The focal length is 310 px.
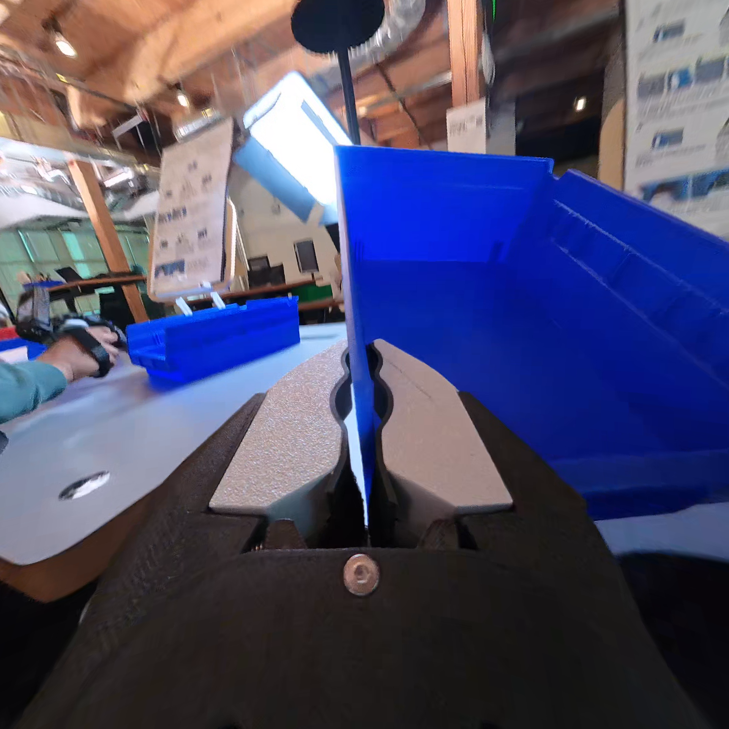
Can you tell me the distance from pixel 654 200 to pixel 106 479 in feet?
2.543

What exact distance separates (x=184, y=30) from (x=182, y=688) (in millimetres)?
4681

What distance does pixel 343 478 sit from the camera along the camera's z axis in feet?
0.244

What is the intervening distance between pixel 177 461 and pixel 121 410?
24.8cm

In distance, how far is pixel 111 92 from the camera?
3484 millimetres

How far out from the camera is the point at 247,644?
0.042 meters

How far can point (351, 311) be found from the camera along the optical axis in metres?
0.129

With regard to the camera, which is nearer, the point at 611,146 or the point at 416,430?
the point at 416,430

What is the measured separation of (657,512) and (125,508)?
1.073 feet

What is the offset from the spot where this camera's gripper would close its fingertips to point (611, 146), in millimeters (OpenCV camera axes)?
(385, -330, 333)

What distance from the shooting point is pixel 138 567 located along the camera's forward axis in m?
0.054

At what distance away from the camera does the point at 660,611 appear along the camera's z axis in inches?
5.41

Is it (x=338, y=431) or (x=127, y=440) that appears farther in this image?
(x=127, y=440)

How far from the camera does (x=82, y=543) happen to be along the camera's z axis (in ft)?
0.667

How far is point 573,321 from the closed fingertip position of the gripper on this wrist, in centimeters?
21.3

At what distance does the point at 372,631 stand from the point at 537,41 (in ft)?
17.119

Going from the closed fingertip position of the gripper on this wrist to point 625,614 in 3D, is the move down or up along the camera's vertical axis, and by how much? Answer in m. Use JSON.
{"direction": "down", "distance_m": 0.049}

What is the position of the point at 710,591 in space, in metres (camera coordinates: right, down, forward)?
(0.160, 0.105, 0.142)

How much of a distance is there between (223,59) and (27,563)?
4.662 m

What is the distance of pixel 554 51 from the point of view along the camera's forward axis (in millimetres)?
4283

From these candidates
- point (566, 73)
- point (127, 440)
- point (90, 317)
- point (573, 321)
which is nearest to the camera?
point (573, 321)

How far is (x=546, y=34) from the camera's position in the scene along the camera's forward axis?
329.3 centimetres

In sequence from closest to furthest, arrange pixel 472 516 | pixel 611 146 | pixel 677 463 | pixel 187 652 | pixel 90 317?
1. pixel 187 652
2. pixel 472 516
3. pixel 677 463
4. pixel 611 146
5. pixel 90 317

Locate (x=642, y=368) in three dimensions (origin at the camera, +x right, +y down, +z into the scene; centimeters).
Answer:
(18.6, 0.2, 20.5)

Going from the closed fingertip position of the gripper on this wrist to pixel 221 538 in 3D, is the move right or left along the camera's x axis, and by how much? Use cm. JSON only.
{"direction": "left", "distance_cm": 2.7}

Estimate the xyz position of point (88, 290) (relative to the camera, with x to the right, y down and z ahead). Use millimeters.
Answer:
(-3072, -822, 3406)

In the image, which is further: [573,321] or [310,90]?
[310,90]
